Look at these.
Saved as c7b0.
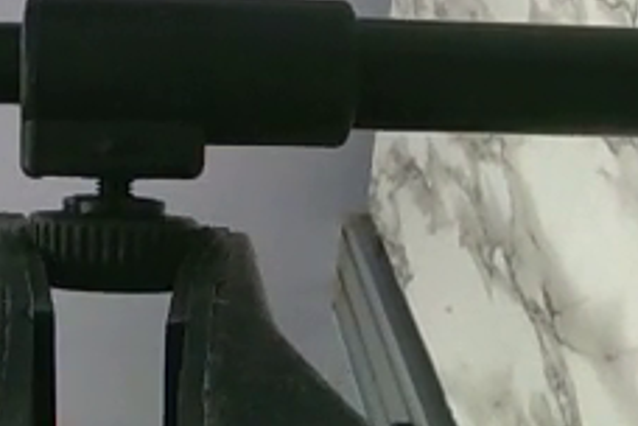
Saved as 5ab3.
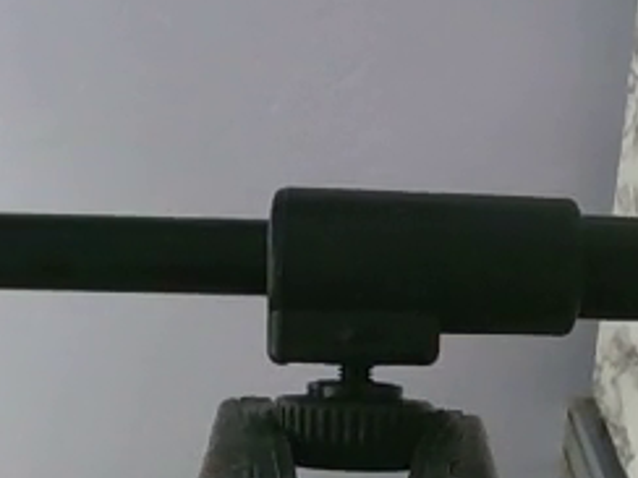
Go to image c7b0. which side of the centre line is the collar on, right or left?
left
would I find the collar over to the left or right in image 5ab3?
right
